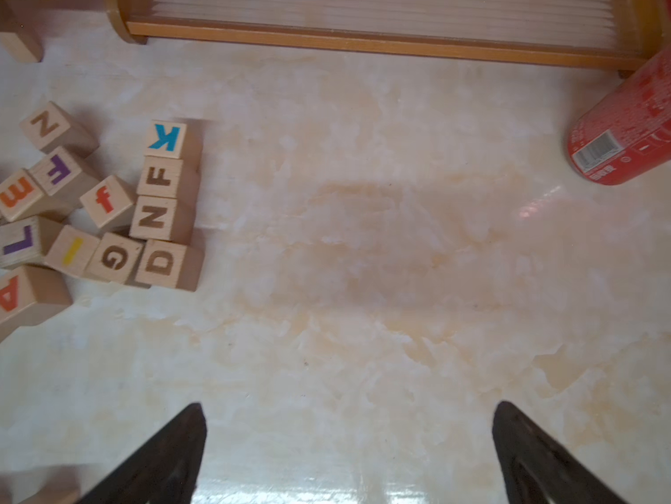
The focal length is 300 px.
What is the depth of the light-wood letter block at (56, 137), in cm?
22.5
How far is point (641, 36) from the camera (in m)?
0.30
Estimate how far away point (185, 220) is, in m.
0.24
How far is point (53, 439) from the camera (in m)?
0.21
